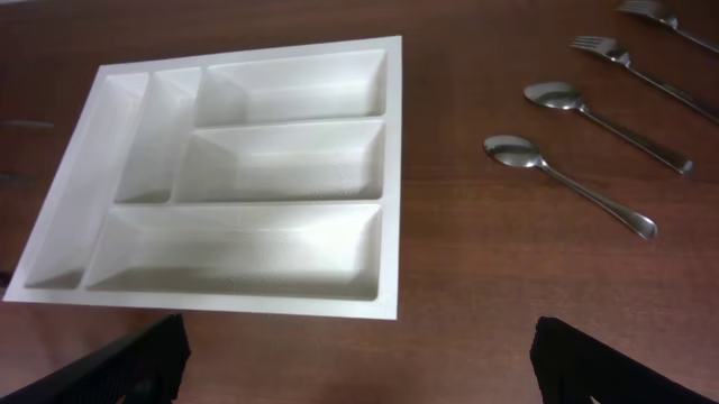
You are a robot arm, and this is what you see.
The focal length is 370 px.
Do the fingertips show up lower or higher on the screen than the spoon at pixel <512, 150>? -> In the frame, the fingertips appear lower than the spoon at pixel <512, 150>.
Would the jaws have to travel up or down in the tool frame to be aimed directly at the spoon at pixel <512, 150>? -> The gripper should go down.
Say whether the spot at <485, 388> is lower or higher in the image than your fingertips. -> In the image, the spot at <485, 388> appears lower than the fingertips.
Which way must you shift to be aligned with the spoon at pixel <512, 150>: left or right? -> Right, no doubt.
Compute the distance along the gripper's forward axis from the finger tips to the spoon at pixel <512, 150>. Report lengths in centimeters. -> About 32.7 cm along the axis.
